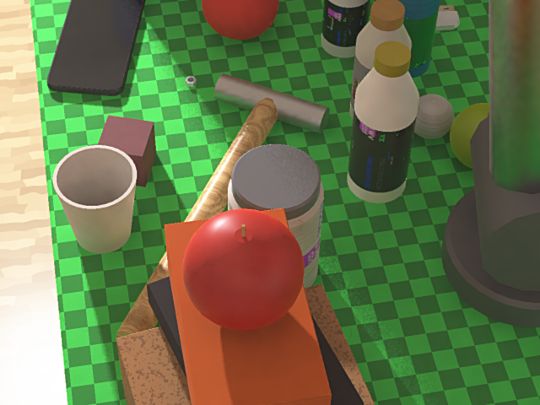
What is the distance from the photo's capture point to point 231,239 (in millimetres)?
785

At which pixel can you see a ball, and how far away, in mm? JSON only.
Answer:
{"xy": [434, 116], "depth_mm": 1135}

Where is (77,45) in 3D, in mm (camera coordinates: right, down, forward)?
(-195, -159, 1229)

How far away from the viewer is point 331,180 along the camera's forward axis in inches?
44.61

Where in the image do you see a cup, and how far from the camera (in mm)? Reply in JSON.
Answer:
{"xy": [97, 186], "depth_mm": 1083}

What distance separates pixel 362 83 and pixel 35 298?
1.240 meters

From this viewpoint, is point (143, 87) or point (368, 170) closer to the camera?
point (368, 170)

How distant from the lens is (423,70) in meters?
1.218

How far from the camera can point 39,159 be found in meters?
2.348

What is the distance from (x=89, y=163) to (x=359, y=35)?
273 millimetres

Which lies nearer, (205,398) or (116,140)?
(205,398)

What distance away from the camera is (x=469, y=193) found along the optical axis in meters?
1.081

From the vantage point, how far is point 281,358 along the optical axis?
0.816 m

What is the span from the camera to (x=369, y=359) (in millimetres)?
1011

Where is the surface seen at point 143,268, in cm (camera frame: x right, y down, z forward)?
(-11.0, 5.8, 106.6)

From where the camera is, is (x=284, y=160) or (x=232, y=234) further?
(x=284, y=160)

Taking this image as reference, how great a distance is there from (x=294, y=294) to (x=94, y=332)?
28.1 centimetres

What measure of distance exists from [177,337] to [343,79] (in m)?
0.419

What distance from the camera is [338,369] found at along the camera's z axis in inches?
34.41
